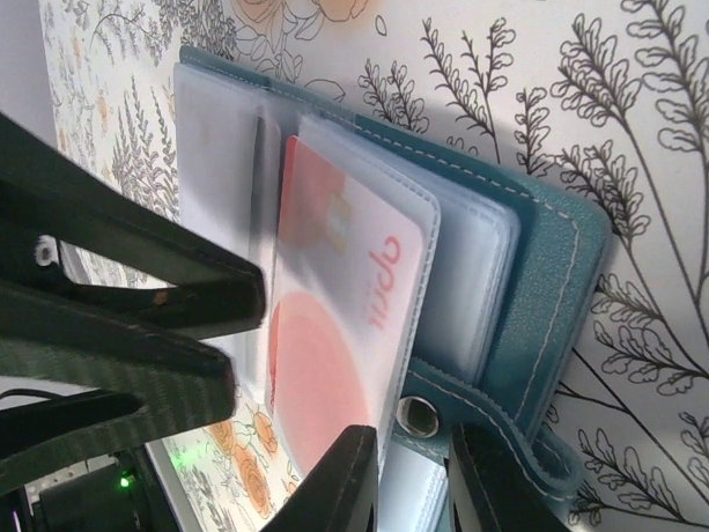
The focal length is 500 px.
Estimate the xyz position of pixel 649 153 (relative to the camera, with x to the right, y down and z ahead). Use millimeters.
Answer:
(40, -15, 63)

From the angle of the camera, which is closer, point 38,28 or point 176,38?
point 176,38

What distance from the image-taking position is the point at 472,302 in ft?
0.27

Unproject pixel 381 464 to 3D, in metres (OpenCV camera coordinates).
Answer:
(0.006, 0.041, 0.103)

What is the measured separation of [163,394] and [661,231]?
0.278 ft

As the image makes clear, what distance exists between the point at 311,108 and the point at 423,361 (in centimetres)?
6.9

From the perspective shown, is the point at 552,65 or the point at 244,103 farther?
the point at 244,103

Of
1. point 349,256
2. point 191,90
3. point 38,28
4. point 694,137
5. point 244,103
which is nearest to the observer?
point 694,137

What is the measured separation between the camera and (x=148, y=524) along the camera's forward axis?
376 millimetres

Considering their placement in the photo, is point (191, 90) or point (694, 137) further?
point (191, 90)

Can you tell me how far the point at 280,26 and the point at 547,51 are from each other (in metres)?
0.08

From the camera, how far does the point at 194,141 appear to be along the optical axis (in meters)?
0.17

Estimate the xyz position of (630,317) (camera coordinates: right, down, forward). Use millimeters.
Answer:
(41, 8, 69)

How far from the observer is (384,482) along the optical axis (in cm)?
10.9

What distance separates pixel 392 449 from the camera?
0.340 ft

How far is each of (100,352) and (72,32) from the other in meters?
0.32

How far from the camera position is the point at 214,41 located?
168mm

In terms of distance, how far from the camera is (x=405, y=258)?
8.6 centimetres

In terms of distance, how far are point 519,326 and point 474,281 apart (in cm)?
1.1

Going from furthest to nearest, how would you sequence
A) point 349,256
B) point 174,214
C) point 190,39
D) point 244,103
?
1. point 174,214
2. point 190,39
3. point 244,103
4. point 349,256

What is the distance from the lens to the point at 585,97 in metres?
0.07

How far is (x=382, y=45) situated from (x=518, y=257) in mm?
54

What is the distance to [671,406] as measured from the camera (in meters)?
0.07
